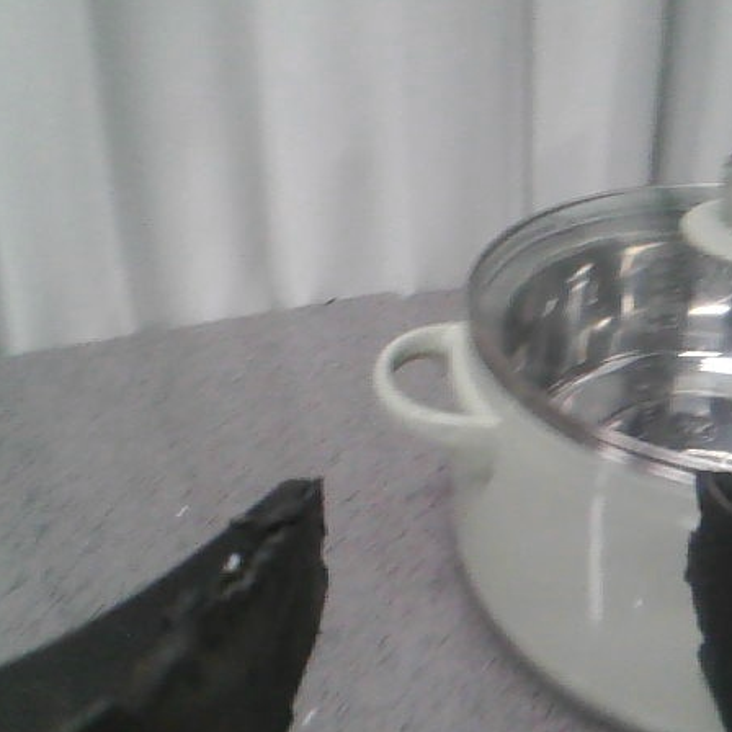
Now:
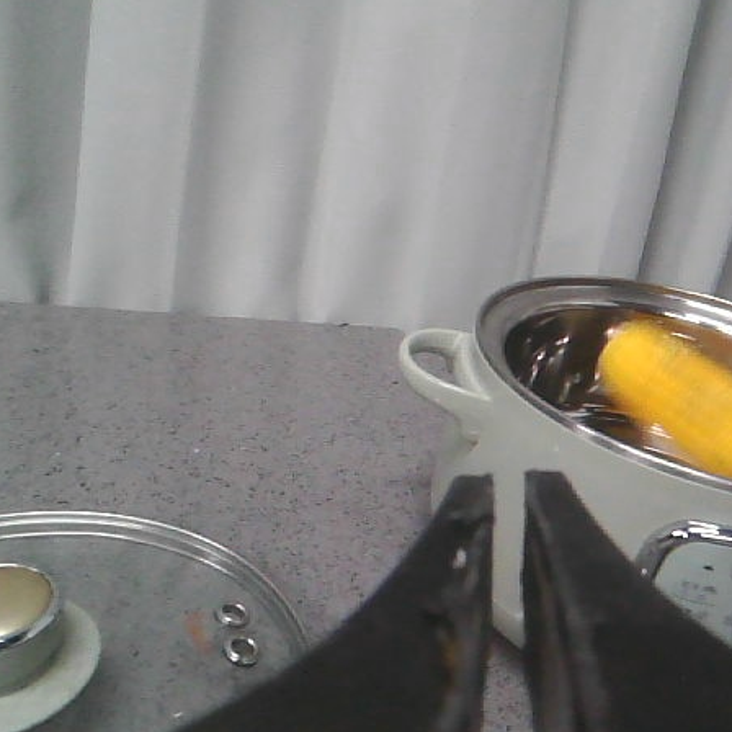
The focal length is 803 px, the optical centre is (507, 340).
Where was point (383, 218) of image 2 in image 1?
[341, 173]
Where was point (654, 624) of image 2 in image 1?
on the gripper
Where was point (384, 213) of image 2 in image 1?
[341, 167]
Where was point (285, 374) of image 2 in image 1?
[272, 383]
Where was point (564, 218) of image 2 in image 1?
[553, 122]
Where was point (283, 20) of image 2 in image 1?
out of view
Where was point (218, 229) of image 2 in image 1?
[156, 230]
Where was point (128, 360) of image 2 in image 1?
[91, 408]
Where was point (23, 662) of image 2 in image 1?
out of view
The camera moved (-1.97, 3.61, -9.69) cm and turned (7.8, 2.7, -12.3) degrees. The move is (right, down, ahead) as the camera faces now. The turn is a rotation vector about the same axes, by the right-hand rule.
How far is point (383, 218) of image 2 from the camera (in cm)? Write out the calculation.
In image 1: (341, 173)
Lens distortion: small
Without the rotation = (341, 173) rotated by (-7.8, -2.7, 12.3) degrees = (333, 248)
Disparity in x = 333 - 383 = -50 px
Pixels from centre = 333 - 507 = -174 px
Depth = (focal length * move right - pixels from centre * move ahead) / disparity = (803 * (-1.97) - (-174) * (-9.69)) / (-50) = (-1581.91 - 1686.06) / (-50) = -3267.97 / (-50) = 65.4 cm
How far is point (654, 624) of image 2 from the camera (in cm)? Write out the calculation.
In image 1: it moves with the camera, so can't triangulate
Depth ≈ 7.3 cm
